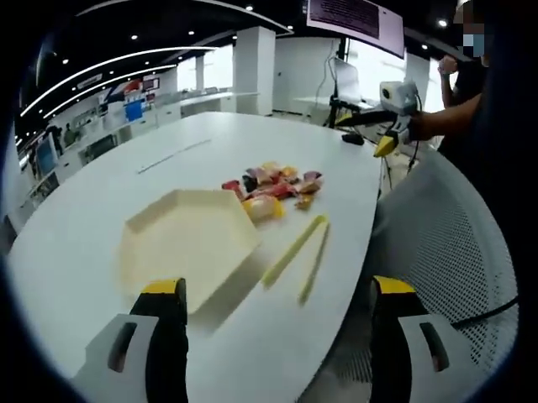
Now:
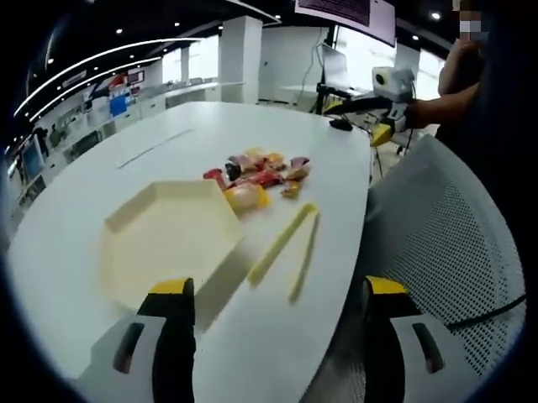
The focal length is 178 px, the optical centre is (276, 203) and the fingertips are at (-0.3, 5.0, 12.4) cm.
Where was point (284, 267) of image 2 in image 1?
[295, 272]
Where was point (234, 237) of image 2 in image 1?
[250, 243]
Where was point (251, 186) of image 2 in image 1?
[267, 198]
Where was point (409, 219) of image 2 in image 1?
[413, 231]
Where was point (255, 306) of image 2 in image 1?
[267, 307]
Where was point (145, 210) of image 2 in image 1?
[166, 214]
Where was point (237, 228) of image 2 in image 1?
[253, 236]
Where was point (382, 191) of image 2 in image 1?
[390, 204]
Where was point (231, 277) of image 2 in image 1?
[246, 281]
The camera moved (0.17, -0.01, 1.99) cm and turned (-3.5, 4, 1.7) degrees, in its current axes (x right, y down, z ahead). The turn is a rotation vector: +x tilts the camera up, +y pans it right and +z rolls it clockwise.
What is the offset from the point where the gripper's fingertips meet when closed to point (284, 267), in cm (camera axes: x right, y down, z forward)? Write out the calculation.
Match in image 1: (295, 272)
Lens distortion: small
Without the rotation = (295, 272) rotated by (3.5, -4, -1.7) degrees = (284, 259)
Parallax in y = 259 - 267 = -8 px, too small to triangulate
Depth ≈ 19.2 cm
Right of the camera ≈ 1.0 cm
Down from the camera ≈ 7.2 cm
From the fingertips = (right, down, depth) - fingertips = (1.0, 7.2, 19.2) - (-0.3, 5.0, 12.4) = (1.3, 2.2, 6.8) cm
Between the fingers? no
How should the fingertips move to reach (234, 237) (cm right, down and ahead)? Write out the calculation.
Match in image 1: (250, 243)
Lens distortion: small
Without the rotation = (250, 243) rotated by (3.5, -4, -1.7) degrees = (239, 233)
Parallax in x = 239 - 234 = 5 px, too small to triangulate
Depth ≈ 19.9 cm
Right of the camera = (x - centre x) × depth / focal length = (234 - 276) × 19.9 / 178 = -4.7 cm
Down from the camera = (y - centre y) × depth / focal length = (237 - 203) × 19.9 / 178 = 3.8 cm
From the fingertips = (right, down, depth) - fingertips = (-4.7, 3.8, 19.9) - (-0.3, 5.0, 12.4) = (-4.4, -1.2, 7.5) cm
Between the fingers? no
